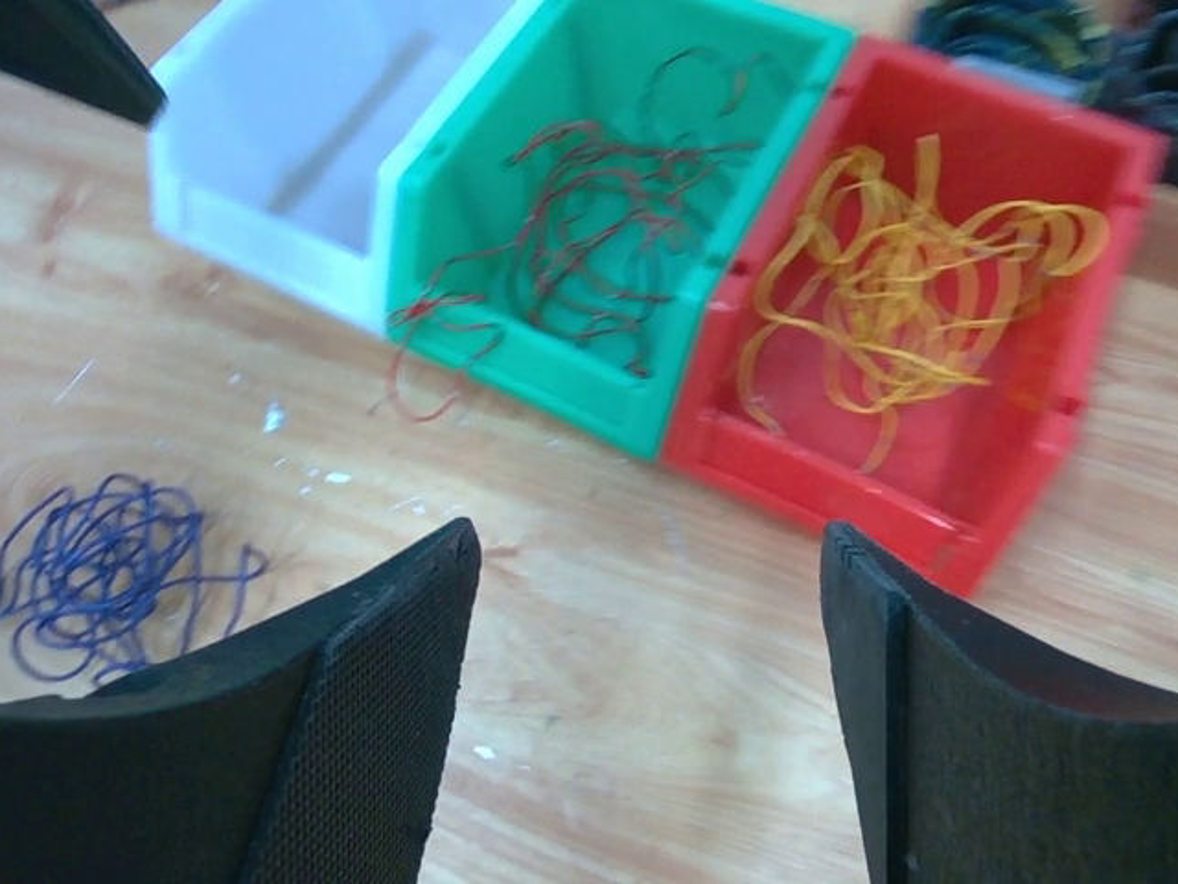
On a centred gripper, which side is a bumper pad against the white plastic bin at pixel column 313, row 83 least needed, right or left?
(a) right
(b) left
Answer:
a
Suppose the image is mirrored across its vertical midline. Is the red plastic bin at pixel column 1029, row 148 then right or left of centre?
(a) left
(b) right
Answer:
a
